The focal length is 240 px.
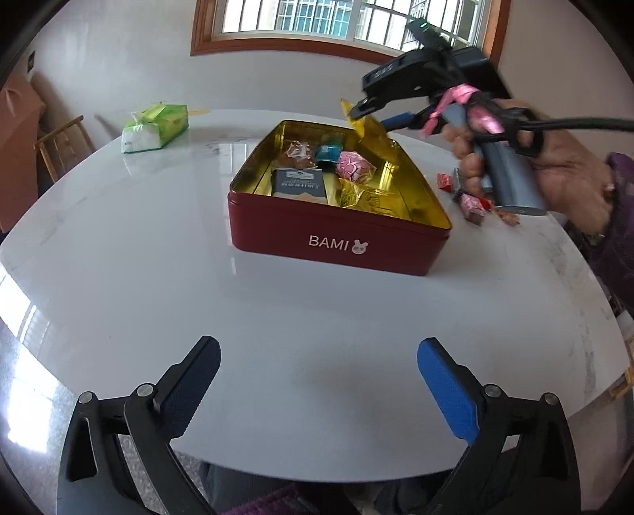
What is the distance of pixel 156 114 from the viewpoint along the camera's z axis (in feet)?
1.002

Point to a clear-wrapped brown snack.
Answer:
[295,152]

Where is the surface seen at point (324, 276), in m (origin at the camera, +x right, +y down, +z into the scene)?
(0.005, 0.007, 0.185)

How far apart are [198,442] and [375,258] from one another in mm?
175

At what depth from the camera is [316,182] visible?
0.243m

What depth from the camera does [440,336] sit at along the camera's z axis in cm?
16.3

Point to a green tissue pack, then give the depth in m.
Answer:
(155, 128), 0.299 m

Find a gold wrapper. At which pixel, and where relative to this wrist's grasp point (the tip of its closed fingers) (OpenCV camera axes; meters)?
(366, 128), offset (0.059, -0.204, 0.127)

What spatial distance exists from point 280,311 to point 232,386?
0.059 m

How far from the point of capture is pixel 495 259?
24.6 centimetres

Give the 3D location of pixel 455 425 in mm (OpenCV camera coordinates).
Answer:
(48, 55, 62)

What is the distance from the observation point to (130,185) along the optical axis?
0.787 feet

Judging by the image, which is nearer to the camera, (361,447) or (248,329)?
(361,447)

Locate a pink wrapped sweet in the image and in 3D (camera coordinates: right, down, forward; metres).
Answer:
(354, 168), at (0.043, -0.118, 0.271)

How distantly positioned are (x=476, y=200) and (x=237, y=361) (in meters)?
0.361

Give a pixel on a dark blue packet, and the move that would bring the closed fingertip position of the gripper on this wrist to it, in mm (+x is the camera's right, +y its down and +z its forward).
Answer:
[298,186], offset (-19, -115, 101)

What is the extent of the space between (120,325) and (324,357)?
144mm

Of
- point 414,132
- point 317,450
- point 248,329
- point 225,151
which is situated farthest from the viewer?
point 414,132

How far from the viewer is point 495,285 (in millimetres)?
213

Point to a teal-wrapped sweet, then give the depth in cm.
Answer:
(329, 153), 30.8 cm

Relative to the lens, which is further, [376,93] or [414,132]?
[414,132]

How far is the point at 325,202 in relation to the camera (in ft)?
0.723

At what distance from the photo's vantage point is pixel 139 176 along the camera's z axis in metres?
0.257
